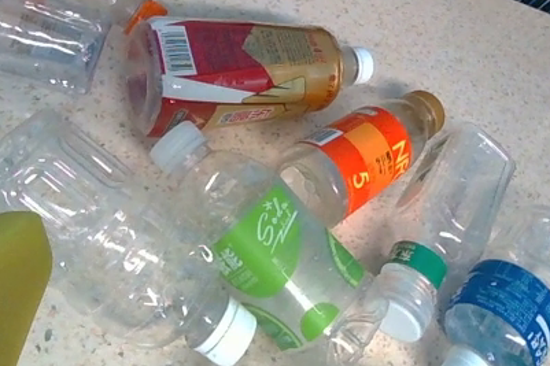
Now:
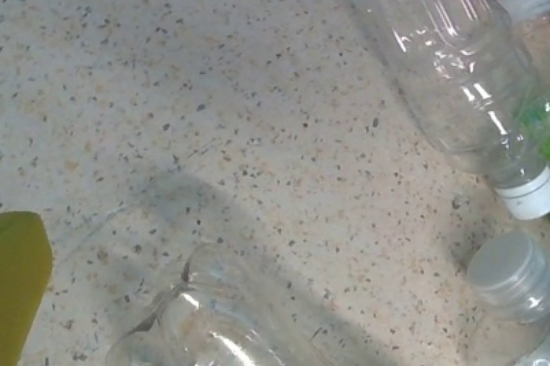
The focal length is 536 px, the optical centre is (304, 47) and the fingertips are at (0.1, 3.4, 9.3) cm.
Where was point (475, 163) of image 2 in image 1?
[156, 337]
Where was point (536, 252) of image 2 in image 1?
out of view
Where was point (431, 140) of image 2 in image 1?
[110, 329]
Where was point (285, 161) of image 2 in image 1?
out of view
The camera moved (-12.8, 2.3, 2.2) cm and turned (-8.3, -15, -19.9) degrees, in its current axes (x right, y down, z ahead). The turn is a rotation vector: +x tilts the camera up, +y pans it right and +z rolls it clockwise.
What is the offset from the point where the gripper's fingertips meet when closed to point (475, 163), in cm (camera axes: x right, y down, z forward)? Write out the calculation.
In image 1: (156, 337)
Lens distortion: small
Corrected for the turn = (156, 337) rotated by (8.3, 15, 19.9) degrees = (235, 196)
Parallax in x = 235 − 475 = -240 px
Pixels from centre = 235 − 304 = -69 px
Depth = (focal length × move right − pixels from centre × move ahead) / parallax = (536 × (-12.8) − (-69) × 2.2) / (-240) = (-6860.8 − (-151.8)) / (-240) = -6709 / (-240) = 28.0 cm
Right of the camera = (x − centre x) × depth / focal length = (475 − 304) × 28.0 / 536 = 8.9 cm
Down from the camera = (y − centre y) × depth / focal length = (163 − 47) × 28.0 / 536 = 6.1 cm
Offset = (right, down, depth) − fingertips = (8.9, 6.1, 28.0) − (0.1, 3.4, 9.3) = (8.8, 2.7, 18.7) cm
If I closed now, would that point be between the fingertips? no
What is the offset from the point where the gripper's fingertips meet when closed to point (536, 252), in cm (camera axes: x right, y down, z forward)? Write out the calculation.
In image 1: out of view, so can't triangulate
Estimated depth ≈ 25.5 cm
Right of the camera ≈ 11.2 cm
Down from the camera ≈ 9.9 cm
Offset = (right, down, depth) − fingertips = (11.2, 9.9, 25.5) − (0.1, 3.4, 9.3) = (11.1, 6.5, 16.2) cm
If I closed now, would that point be between the fingertips? no
